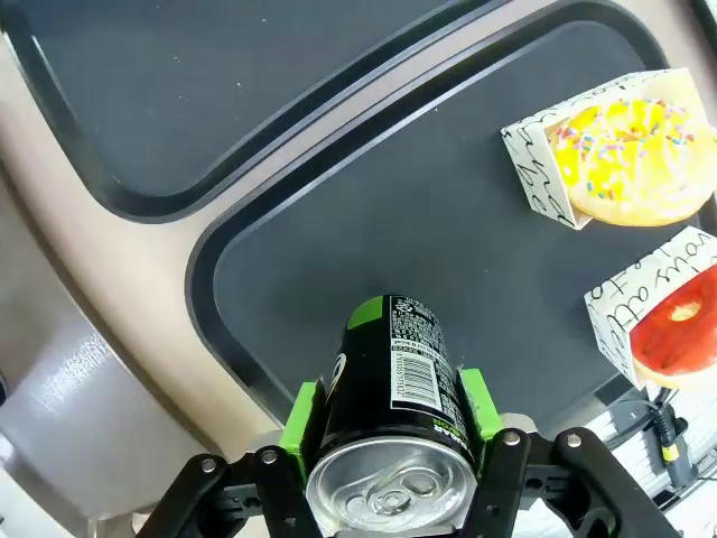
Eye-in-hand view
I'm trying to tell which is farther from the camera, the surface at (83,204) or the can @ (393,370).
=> the surface at (83,204)
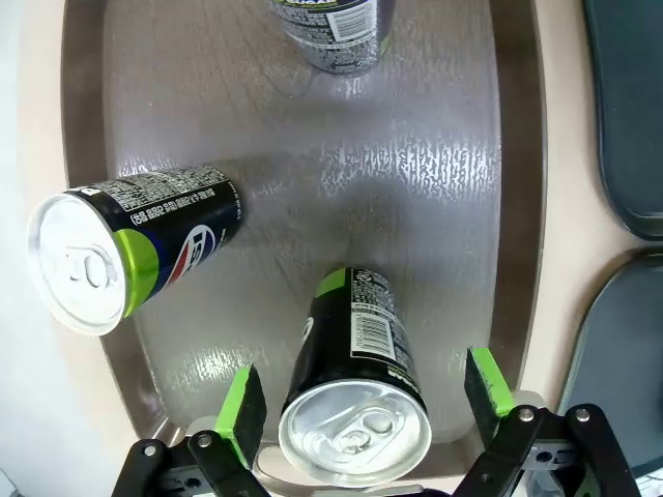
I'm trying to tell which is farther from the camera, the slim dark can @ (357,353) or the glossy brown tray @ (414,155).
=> the glossy brown tray
